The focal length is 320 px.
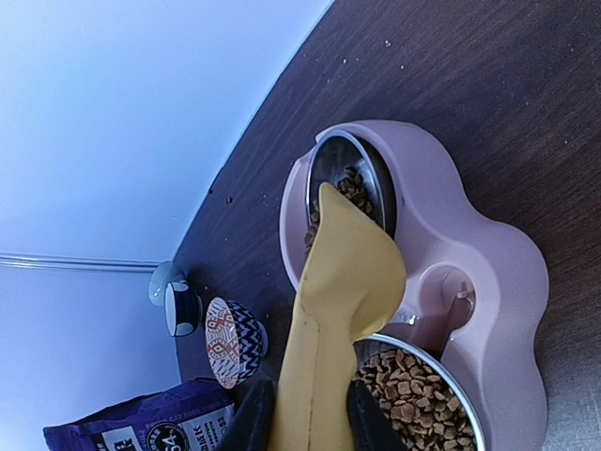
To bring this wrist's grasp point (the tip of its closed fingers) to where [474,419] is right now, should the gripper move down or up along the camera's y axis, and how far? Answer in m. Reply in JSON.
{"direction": "down", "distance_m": 0.032}

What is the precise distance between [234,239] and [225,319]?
0.131 metres

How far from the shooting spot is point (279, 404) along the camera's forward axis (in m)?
0.076

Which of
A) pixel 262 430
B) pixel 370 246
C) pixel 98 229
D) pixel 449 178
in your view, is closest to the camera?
pixel 262 430

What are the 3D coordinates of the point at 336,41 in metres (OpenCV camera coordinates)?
(0.035, -0.201, 0.314)

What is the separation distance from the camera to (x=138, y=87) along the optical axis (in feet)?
1.307

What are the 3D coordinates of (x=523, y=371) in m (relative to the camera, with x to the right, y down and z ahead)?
(0.117, 0.079, 0.130)

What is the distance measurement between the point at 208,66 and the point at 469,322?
1.431 ft

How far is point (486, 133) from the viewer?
177mm

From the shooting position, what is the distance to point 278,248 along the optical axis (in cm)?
37.7

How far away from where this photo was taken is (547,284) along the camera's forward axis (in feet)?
0.456

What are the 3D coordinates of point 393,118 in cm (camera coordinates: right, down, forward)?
(7.2, -8.5, 24.4)

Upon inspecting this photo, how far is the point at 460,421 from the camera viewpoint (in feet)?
0.459

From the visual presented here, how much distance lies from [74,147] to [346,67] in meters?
0.476

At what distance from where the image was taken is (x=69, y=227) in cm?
65.2

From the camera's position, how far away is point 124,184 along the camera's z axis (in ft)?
1.891

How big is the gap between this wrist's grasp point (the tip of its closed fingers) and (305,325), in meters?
0.023

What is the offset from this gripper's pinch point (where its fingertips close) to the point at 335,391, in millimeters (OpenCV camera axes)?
(7, -8, -12)

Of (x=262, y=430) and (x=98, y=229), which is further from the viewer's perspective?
(x=98, y=229)

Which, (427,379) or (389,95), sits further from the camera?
(389,95)

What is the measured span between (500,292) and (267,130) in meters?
0.374

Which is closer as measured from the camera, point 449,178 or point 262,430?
point 262,430

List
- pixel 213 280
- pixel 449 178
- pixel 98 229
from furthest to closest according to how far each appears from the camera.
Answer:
1. pixel 98 229
2. pixel 213 280
3. pixel 449 178

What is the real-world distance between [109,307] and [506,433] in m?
0.982

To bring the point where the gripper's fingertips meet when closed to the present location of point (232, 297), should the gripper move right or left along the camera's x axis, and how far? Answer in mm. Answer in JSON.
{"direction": "left", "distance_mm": 116}

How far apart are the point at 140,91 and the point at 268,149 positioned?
0.721 ft

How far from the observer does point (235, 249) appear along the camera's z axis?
1.592ft
